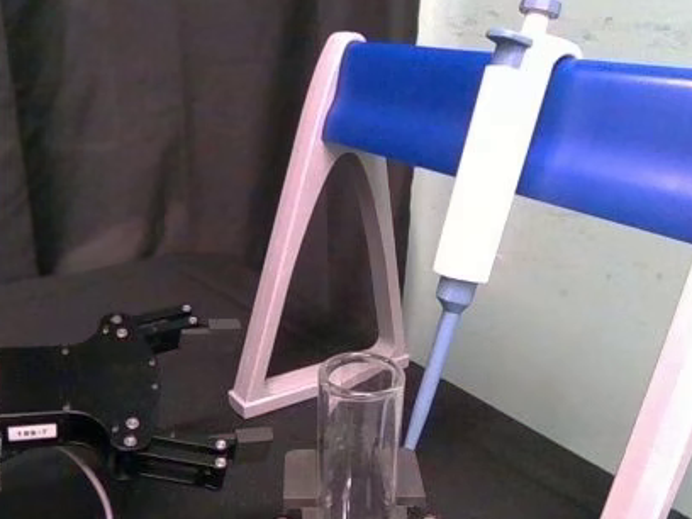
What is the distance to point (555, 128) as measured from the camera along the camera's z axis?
1.071 ft

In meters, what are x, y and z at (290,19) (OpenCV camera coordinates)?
(-0.065, -0.281, 0.780)

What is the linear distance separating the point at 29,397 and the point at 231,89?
543 millimetres

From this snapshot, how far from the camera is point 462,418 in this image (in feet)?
1.774

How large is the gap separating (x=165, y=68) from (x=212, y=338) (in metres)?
0.316

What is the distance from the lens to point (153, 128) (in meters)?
0.741

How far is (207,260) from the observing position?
79.8 centimetres

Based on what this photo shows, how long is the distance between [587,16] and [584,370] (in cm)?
41.4

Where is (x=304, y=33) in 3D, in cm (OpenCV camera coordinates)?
(-5.0, -26.9, 79.3)

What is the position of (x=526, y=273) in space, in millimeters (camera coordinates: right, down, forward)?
(230, 19, 876)

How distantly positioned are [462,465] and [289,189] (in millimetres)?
236

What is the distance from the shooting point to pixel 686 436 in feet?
0.893

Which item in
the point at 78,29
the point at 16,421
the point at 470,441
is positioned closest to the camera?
the point at 16,421

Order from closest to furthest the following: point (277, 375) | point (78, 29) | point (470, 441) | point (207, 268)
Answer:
point (470, 441) → point (277, 375) → point (78, 29) → point (207, 268)

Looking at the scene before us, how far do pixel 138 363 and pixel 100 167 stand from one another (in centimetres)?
45.4

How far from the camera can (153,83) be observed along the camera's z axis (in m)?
0.724

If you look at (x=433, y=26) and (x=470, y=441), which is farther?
(x=433, y=26)

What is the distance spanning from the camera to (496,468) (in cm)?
48.5

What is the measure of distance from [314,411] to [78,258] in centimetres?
37.4

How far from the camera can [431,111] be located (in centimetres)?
39.0

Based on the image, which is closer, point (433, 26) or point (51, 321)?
point (51, 321)

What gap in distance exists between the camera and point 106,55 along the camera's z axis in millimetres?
687

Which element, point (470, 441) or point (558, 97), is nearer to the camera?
point (558, 97)
